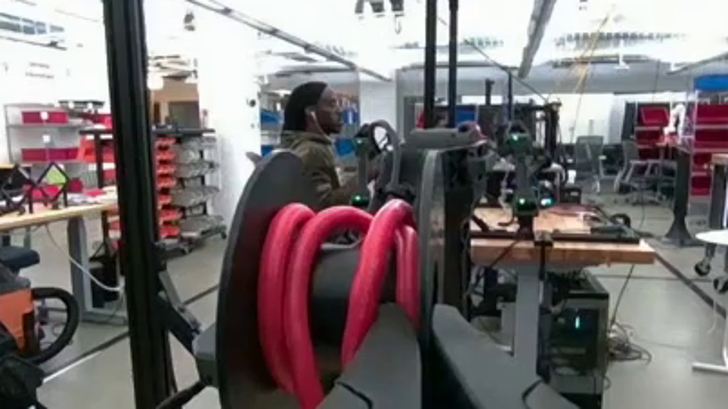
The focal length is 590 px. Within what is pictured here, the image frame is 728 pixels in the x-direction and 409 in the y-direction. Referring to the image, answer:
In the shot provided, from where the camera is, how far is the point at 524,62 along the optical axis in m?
5.362

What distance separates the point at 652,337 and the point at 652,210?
2317mm

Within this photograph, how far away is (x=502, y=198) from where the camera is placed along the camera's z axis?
2.552 meters

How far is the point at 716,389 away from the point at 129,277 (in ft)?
9.576

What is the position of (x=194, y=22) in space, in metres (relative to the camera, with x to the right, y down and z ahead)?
(-1.586, -1.695, 5.545)

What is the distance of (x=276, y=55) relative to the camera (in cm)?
571.7

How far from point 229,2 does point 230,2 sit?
0.016m

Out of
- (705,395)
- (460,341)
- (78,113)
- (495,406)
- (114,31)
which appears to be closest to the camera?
(495,406)

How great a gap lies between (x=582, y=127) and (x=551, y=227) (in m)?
3.528

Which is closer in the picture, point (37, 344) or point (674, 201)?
point (37, 344)

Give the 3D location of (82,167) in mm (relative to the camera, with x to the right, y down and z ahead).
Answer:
(-2146, -280, 4440)

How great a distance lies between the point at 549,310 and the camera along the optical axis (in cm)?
243.2

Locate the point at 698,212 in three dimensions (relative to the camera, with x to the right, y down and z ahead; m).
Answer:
(3.077, 0.079, 5.420)

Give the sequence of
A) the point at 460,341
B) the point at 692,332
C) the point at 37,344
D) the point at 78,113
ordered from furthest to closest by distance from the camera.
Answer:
the point at 78,113
the point at 692,332
the point at 37,344
the point at 460,341

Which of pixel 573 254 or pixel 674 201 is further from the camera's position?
pixel 674 201

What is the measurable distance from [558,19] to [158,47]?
370.4 cm

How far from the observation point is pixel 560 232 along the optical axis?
2194 mm

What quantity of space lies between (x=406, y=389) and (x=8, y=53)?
6.091m

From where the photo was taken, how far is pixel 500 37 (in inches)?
212.31

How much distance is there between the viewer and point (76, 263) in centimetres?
354.7

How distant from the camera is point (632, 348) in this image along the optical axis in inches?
128.28

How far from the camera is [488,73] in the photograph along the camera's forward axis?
548.4 cm

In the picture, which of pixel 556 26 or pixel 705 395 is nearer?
pixel 705 395
